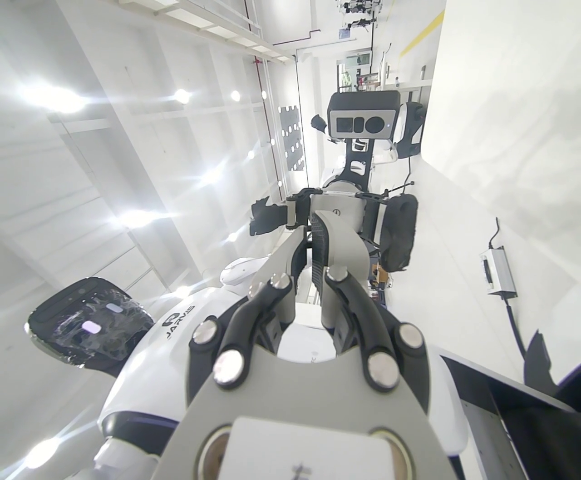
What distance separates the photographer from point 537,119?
0.229 metres

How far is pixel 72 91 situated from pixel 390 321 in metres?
3.877

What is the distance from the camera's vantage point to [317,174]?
718.7 cm

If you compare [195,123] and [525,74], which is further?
[195,123]

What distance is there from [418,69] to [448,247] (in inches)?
92.85

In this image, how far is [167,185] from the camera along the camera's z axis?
3.545 meters

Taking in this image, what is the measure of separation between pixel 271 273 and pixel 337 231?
0.148 ft

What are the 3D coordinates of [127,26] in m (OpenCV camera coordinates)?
(-2.545, -2.781, 2.832)

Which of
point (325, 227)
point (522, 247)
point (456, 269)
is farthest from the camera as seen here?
point (456, 269)

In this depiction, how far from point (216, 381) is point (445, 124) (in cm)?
57.8

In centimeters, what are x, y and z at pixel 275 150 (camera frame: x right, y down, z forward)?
(-108.9, -248.1, 680.7)

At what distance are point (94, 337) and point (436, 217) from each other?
8.207 feet

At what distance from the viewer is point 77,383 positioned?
109.16 inches

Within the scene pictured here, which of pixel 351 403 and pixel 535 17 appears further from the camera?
pixel 535 17

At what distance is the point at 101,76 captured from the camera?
2.525 meters

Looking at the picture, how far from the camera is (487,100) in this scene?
0.313 meters

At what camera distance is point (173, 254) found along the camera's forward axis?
4143mm

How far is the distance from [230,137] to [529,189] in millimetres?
5636

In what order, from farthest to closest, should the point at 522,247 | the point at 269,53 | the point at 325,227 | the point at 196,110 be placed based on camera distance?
the point at 269,53 → the point at 196,110 → the point at 522,247 → the point at 325,227

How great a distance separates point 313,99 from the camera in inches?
239.98

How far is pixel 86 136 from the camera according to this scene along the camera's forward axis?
8.582 feet

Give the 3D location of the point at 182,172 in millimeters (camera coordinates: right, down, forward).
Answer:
(-2397, -1000, 3854)
